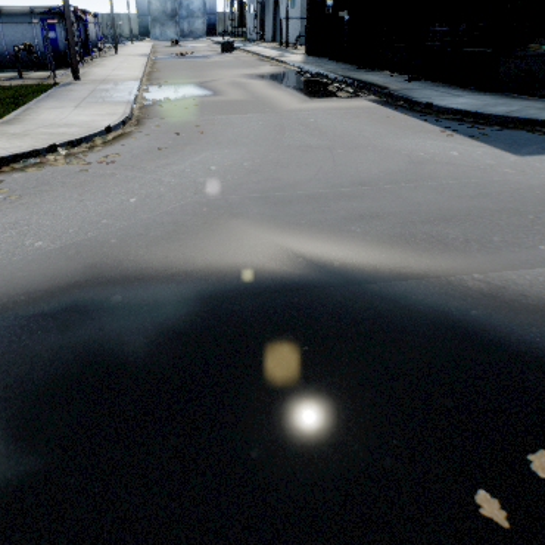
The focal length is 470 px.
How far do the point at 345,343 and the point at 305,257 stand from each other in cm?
144

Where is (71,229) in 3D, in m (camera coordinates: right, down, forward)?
(-2.41, -0.52, 5.41)

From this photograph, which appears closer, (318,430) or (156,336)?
(318,430)

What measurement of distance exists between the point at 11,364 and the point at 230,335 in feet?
5.27

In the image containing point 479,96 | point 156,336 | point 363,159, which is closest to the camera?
point 156,336

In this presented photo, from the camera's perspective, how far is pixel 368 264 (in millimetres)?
4759

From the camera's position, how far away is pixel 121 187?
6754mm

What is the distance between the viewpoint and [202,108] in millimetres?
12903

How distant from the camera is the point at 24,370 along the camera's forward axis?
10.7 feet

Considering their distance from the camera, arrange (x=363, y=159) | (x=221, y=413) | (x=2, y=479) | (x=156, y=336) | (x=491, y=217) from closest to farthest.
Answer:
(x=2, y=479) → (x=221, y=413) → (x=156, y=336) → (x=491, y=217) → (x=363, y=159)

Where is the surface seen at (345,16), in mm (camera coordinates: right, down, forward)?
(3607, -12899, 23198)

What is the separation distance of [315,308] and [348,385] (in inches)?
36.3

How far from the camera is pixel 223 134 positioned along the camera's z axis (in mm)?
9891

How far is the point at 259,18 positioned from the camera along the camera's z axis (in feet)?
171

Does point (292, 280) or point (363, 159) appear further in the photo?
point (363, 159)

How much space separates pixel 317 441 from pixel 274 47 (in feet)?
130

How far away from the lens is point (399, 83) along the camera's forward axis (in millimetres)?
15914

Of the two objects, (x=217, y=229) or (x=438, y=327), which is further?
(x=217, y=229)

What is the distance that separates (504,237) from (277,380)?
11.3 ft

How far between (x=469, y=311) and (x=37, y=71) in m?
24.1

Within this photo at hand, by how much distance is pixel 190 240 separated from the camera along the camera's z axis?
17.0ft

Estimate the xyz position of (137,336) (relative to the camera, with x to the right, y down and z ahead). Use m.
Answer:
(-1.06, 0.49, 3.63)

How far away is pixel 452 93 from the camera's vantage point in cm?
1367
